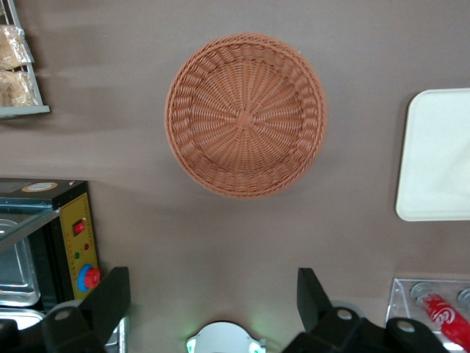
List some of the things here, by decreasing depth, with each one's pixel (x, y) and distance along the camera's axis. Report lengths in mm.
- metal tray: [25, 318], 588 mm
- white rectangular tray: [434, 182], 581 mm
- metal tray: [18, 281], 571 mm
- brown wicker basket: [246, 114], 550 mm
- red soda bottle: [453, 326], 543 mm
- clear plastic food package: [16, 88], 535 mm
- black and yellow oven: [48, 258], 526 mm

